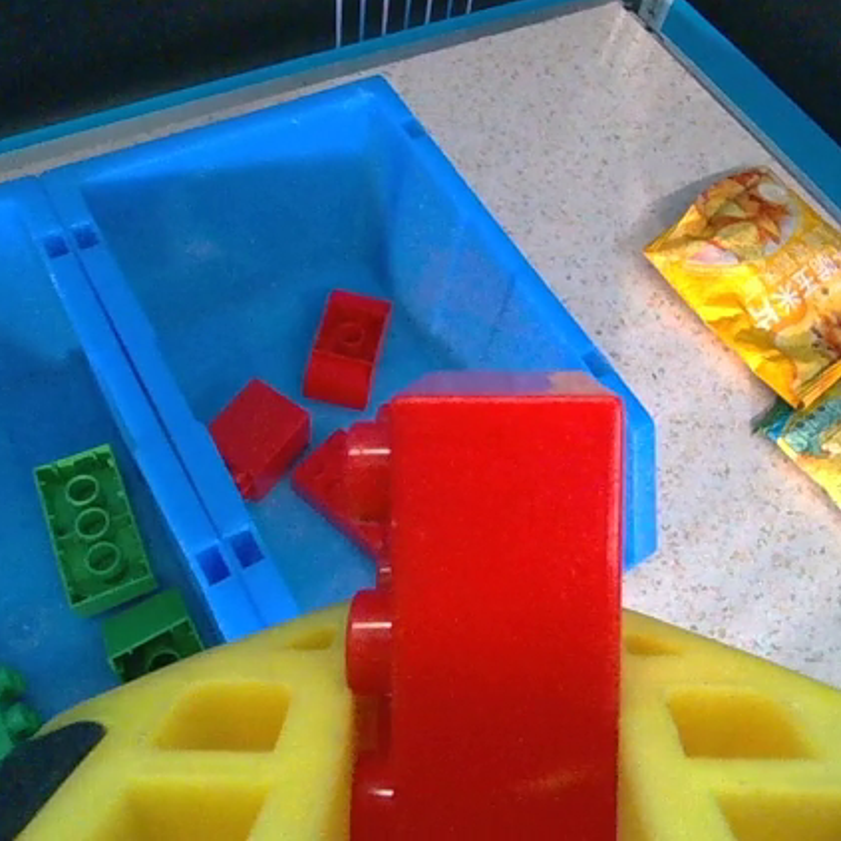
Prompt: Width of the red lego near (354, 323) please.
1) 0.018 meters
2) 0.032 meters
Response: 2) 0.032 meters

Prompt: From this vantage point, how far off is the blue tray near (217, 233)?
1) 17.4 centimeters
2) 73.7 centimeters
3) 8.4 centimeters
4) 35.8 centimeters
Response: 4) 35.8 centimeters

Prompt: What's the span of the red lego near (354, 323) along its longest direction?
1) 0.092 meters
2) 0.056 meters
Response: 2) 0.056 meters

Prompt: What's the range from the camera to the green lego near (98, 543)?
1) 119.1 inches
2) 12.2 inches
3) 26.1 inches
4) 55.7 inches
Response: 2) 12.2 inches

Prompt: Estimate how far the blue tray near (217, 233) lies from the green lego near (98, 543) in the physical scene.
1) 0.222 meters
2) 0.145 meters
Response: 2) 0.145 meters

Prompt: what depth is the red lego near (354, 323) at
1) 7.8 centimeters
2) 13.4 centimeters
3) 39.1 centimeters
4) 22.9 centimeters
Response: 3) 39.1 centimeters

